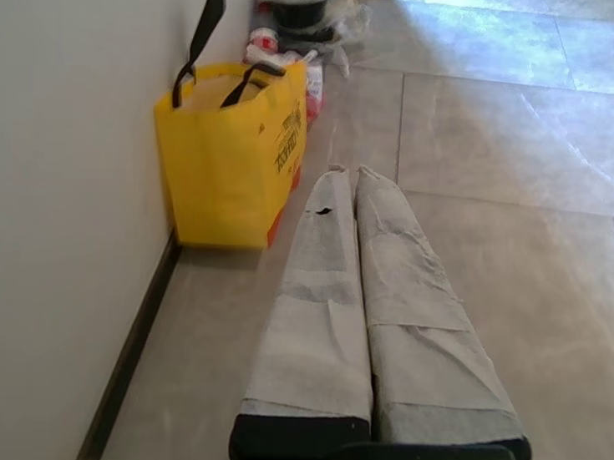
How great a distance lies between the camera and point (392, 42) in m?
1.418

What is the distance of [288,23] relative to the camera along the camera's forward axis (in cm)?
127.2

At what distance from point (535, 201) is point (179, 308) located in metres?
0.691

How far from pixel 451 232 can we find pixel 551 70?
64.2 centimetres

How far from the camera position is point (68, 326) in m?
0.623

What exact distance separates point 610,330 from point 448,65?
0.765 metres

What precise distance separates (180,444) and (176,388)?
81 millimetres

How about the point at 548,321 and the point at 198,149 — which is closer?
the point at 198,149

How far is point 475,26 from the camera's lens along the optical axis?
1.487 meters

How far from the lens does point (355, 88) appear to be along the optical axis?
4.189ft

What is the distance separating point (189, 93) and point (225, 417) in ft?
1.629

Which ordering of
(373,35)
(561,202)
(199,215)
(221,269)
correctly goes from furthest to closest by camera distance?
(373,35)
(561,202)
(221,269)
(199,215)

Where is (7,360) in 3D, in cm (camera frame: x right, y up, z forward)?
(-28.7, -12.5, 51.7)

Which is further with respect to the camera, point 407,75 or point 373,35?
point 373,35

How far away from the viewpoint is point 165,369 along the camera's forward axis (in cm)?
80.3

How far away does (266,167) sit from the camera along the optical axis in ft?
2.723

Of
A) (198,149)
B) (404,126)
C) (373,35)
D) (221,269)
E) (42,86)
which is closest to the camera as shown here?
(42,86)

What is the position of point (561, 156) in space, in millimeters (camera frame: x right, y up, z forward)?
(533, 155, 1139)

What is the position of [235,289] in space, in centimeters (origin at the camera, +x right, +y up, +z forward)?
(-12.0, -9.7, 89.7)

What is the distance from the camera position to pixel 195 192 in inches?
32.51

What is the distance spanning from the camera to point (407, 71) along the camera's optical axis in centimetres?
133.5

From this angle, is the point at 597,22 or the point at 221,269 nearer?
the point at 221,269

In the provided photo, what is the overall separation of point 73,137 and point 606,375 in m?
0.800
